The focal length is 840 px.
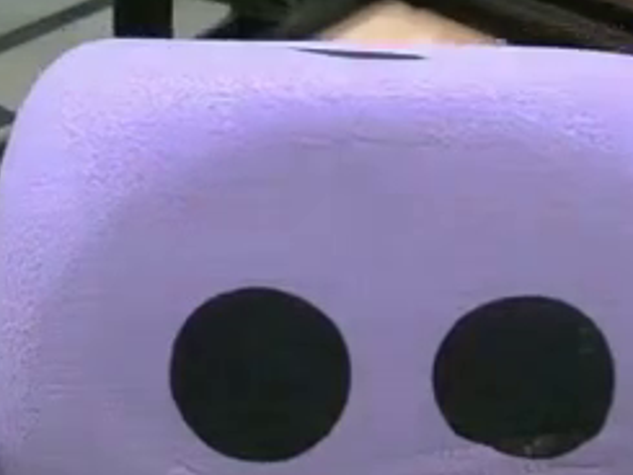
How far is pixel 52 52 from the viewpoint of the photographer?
7.007 feet

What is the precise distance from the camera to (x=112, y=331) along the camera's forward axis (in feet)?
0.241

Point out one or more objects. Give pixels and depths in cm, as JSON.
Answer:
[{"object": "lavender die", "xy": [383, 349], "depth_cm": 7.5}]

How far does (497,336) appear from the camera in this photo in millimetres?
75

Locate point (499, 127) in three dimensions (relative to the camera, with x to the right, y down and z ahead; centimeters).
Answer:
(1.6, -0.9, 7.3)

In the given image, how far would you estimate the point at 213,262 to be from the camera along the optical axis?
7.3cm

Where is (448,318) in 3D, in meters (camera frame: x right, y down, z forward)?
(0.012, 0.007, 0.074)

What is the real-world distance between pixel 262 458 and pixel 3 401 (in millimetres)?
24

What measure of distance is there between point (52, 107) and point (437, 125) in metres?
0.034

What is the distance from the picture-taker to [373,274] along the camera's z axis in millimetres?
74

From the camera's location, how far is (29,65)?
206.7cm

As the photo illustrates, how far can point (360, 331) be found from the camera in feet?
0.244

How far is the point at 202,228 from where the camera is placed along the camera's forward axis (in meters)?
0.072

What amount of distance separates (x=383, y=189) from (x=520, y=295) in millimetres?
15
